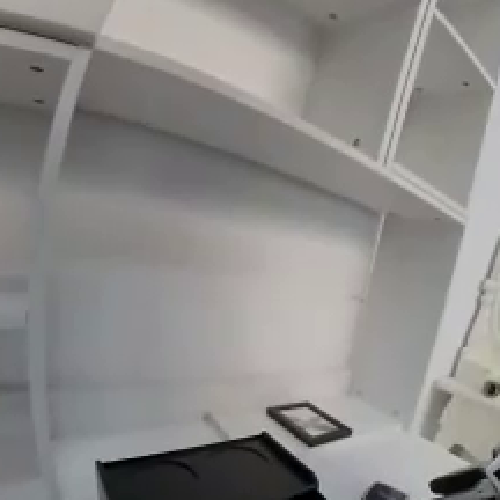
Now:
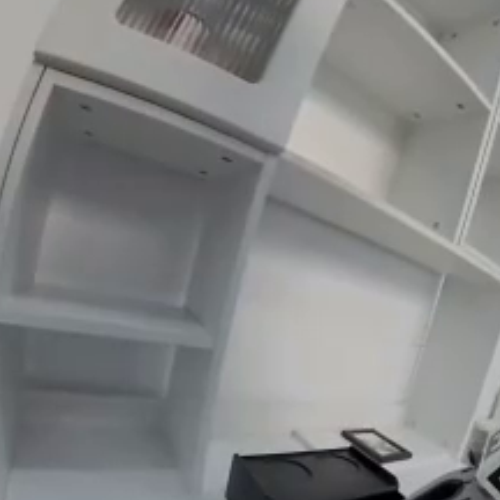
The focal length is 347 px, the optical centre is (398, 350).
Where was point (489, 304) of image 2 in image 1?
[438, 243]
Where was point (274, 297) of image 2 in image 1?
[158, 252]
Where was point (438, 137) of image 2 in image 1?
[360, 39]
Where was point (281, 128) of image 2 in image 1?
[94, 11]
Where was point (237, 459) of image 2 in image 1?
[100, 467]
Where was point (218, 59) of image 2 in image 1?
out of view
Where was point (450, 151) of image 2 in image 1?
[373, 52]
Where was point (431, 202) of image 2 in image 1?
[351, 116]
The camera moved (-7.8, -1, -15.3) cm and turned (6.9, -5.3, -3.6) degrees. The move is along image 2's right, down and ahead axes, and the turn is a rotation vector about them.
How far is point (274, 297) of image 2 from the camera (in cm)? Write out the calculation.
Same point in image 1: (158, 252)
Lens distortion: too large to triangulate
Estimated depth ≈ 70.0 cm
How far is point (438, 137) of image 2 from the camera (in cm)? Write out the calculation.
Same point in image 1: (360, 39)
Lens distortion: too large to triangulate
Estimated depth ≈ 72.7 cm
